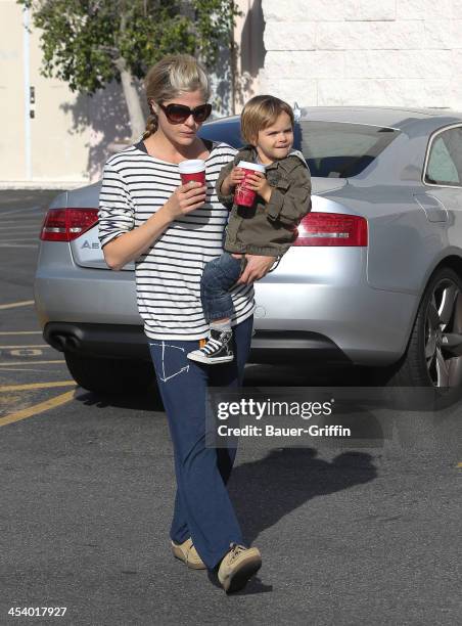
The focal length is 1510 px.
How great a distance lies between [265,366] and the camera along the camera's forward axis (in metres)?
9.20

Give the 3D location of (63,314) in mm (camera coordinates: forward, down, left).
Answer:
(7402, 8, 819)

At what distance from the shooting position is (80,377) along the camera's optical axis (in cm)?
812

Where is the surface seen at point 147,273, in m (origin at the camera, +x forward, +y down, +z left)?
(4.74, -0.12, 0.26)

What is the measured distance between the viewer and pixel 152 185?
4.70 metres

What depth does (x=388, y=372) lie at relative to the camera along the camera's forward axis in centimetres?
746

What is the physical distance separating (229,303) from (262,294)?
2158 millimetres

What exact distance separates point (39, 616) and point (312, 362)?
280 cm

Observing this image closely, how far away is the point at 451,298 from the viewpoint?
7.74 meters

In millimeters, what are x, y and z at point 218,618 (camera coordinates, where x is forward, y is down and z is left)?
(4590, 927, 39)

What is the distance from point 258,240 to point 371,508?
1.47 metres

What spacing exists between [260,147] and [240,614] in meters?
1.49

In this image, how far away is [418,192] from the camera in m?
7.53

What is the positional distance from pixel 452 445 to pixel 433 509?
1144 mm

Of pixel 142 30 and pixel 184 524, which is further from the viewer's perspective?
pixel 142 30

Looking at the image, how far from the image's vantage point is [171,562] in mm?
5195

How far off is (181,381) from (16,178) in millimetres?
31131

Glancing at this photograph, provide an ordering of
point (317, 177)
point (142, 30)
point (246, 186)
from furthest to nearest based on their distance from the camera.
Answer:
point (142, 30) > point (317, 177) > point (246, 186)

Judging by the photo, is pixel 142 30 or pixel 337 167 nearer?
pixel 337 167

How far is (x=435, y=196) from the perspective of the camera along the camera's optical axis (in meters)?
7.64

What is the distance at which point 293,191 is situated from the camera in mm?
4832

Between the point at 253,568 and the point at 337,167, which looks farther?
the point at 337,167

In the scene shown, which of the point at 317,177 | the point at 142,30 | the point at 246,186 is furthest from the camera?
the point at 142,30
